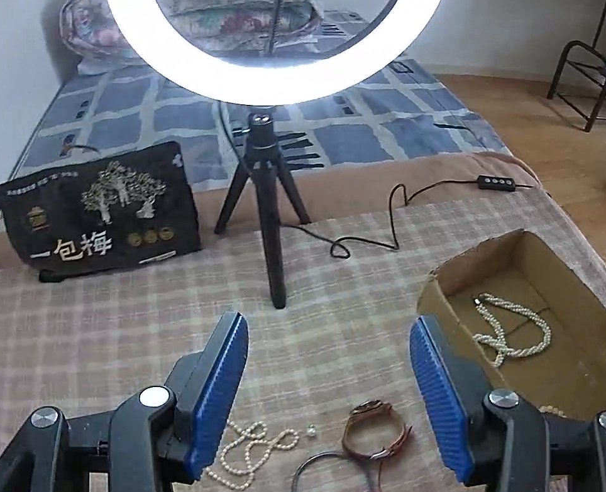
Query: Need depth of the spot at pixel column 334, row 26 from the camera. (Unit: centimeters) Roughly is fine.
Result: 116 cm
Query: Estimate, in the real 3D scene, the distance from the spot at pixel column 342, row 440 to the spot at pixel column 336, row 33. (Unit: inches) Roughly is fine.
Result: 46 in
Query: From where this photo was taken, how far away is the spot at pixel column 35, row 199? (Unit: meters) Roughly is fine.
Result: 0.35 m
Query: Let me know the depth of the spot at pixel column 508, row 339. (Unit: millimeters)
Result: 380 mm
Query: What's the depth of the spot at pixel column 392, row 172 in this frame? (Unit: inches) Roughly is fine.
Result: 23 in
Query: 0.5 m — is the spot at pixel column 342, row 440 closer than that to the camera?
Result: yes
